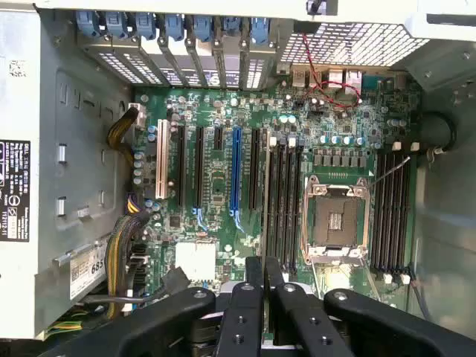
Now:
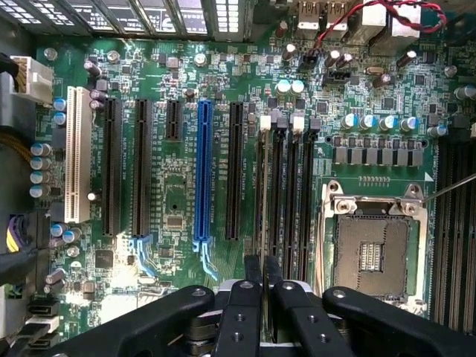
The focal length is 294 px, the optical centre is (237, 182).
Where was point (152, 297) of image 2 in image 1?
[204, 244]
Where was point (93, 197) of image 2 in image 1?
[171, 184]
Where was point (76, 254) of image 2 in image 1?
[158, 218]
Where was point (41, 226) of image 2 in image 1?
[141, 200]
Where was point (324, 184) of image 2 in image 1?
[307, 177]
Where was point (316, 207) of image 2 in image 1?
[302, 191]
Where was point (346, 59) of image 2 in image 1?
[320, 104]
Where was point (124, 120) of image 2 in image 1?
[187, 138]
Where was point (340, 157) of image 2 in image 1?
[317, 161]
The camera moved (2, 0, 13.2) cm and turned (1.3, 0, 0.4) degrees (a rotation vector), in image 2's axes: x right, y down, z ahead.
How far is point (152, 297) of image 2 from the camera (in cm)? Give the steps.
Match in image 1: (204, 244)
Lens distortion: small
Without the rotation = (204, 244) rotated by (-1.3, 0, -0.4) degrees = (204, 251)
Disparity in x = 204 - 152 = 52 px
Pixels from centre = 204 - 237 = -33 px
Depth = (focal length * move right - pixels from centre * move ahead) / disparity = (294 * 2 - (-33) * 13.2) / 52 = (588 - (-435.6)) / 52 = 1023.6 / 52 = 19.7 cm
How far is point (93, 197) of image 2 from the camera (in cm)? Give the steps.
Match in image 1: (171, 184)
Lens distortion: small
Without the rotation = (171, 184) rotated by (-1.3, 0, -0.4) degrees = (171, 191)
Disparity in x = 171 - 93 = 78 px
Pixels from centre = 171 - 237 = -66 px
Depth = (focal length * move right - pixels from centre * move ahead) / disparity = (294 * 2 - (-66) * 13.2) / 78 = (588 - (-871.2)) / 78 = 1459.2 / 78 = 18.7 cm
